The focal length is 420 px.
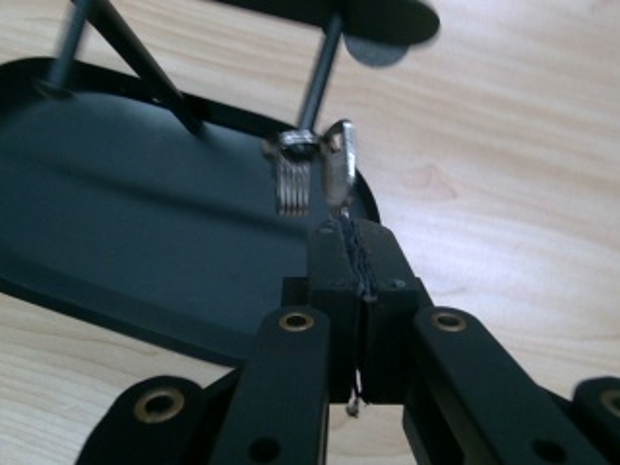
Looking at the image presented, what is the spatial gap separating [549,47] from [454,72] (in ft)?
0.240

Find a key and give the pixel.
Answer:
(340, 169)

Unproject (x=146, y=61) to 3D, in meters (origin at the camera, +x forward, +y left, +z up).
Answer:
(0.201, 0.078, 0.082)

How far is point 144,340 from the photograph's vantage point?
0.274m

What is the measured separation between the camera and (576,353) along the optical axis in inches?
10.67

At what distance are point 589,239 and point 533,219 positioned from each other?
0.040m

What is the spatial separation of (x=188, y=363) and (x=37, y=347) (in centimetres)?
10.0

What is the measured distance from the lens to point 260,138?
291mm

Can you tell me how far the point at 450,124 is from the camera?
29.3 centimetres

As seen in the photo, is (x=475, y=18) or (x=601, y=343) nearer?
(x=601, y=343)

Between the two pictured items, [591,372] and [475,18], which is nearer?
[591,372]

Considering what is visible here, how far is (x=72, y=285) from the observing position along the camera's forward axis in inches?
10.98

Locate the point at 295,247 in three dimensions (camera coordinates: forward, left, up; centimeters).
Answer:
(28.1, 1.0, -1.0)

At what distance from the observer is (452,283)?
0.910 ft

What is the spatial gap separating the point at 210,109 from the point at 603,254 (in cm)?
28.5

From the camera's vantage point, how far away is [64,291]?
27.8 cm

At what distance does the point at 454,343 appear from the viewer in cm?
6.7
